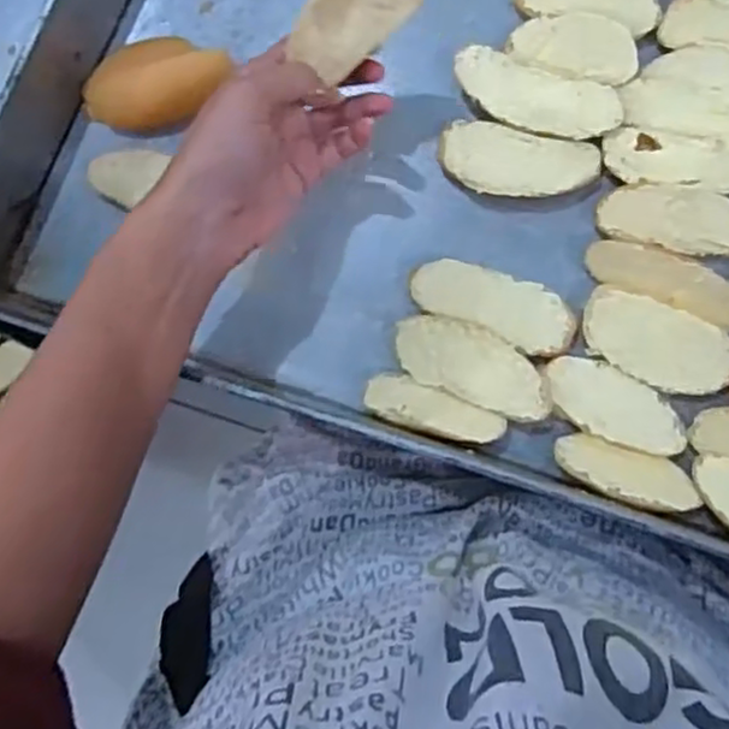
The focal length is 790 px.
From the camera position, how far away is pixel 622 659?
270 millimetres

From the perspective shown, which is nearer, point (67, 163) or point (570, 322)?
point (570, 322)

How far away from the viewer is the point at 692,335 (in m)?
0.433

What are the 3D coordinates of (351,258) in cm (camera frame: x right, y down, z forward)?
(-0.5, -6.6, 48.2)

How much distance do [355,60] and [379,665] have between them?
0.931 feet

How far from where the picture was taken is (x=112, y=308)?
1.222 ft

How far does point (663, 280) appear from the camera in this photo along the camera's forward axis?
429 millimetres

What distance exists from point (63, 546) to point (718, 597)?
0.349 meters

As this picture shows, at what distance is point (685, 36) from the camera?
0.437m

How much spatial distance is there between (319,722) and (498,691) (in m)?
0.049

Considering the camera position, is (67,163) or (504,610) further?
(67,163)

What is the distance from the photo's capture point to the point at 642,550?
0.458 m

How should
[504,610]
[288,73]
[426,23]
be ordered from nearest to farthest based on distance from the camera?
[504,610], [288,73], [426,23]

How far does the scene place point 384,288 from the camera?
0.479m

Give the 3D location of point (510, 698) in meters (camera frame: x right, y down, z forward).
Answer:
(0.043, 0.089, 0.241)

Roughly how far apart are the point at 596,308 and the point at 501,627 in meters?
0.225

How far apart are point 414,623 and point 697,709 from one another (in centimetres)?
9.5

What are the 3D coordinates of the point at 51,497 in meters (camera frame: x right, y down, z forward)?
(-0.123, 0.048, 0.374)

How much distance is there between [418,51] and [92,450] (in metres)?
0.290

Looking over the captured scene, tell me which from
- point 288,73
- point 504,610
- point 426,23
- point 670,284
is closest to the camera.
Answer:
point 504,610

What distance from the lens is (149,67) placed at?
0.481m

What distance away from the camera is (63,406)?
373 millimetres

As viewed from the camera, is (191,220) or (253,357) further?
(253,357)
